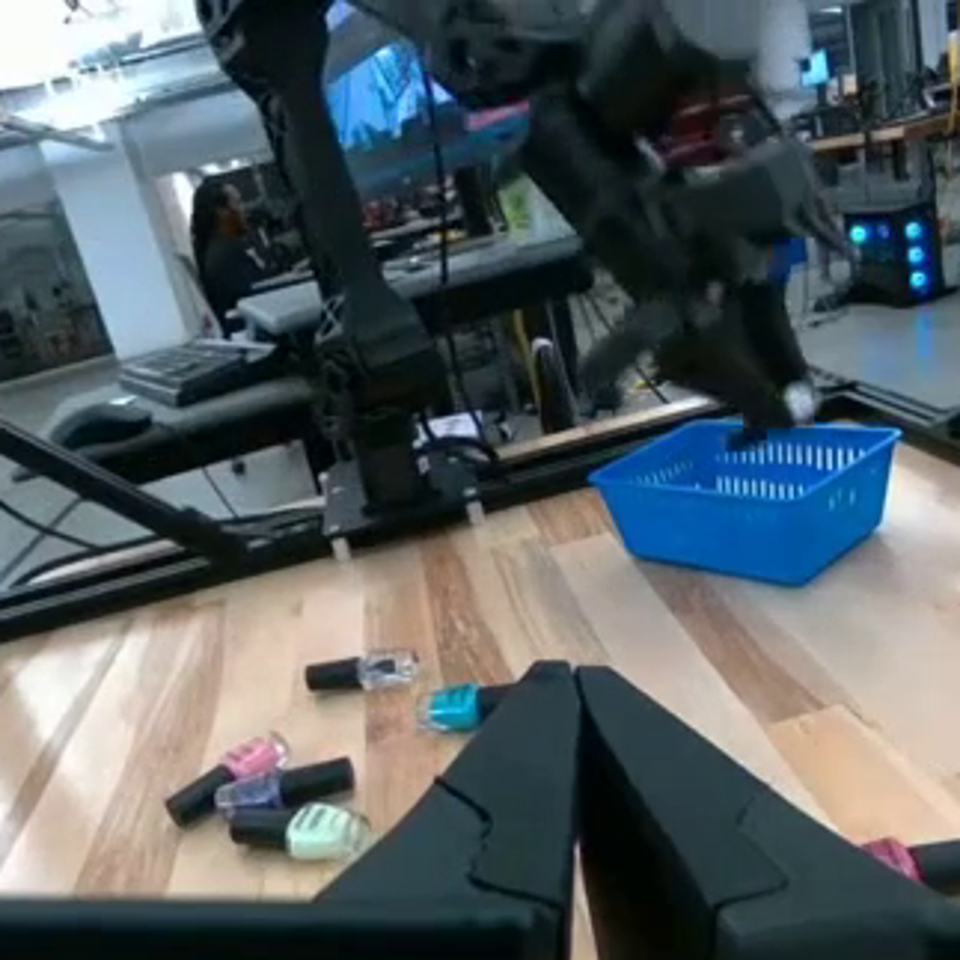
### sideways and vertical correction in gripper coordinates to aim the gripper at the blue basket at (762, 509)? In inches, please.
Right 5.2 in, then down 4.2 in.

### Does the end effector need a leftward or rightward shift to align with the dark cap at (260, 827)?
Left.

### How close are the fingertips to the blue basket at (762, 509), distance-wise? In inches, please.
16.4 in.

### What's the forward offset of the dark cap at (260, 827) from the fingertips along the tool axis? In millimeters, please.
246 mm.

